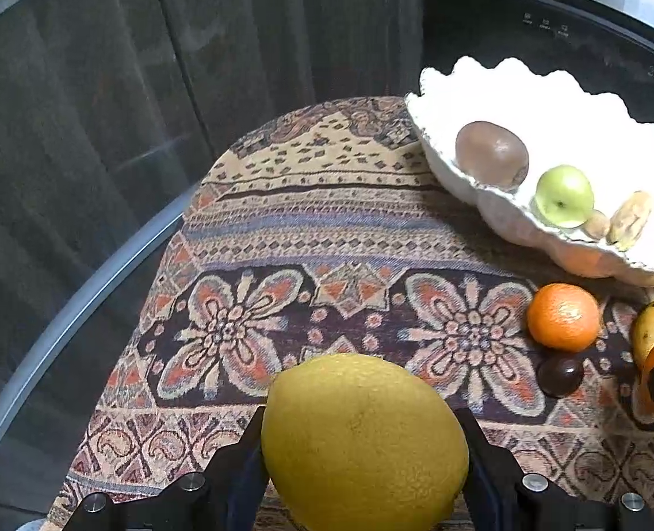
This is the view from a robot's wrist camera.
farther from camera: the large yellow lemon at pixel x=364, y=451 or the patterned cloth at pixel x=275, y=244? patterned cloth
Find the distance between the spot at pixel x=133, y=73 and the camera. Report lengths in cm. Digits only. 27.7
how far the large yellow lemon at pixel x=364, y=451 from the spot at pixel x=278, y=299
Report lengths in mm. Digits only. 162
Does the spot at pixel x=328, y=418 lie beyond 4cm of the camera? yep
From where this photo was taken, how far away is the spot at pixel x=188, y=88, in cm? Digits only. 33.6
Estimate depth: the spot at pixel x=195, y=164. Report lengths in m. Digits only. 0.398
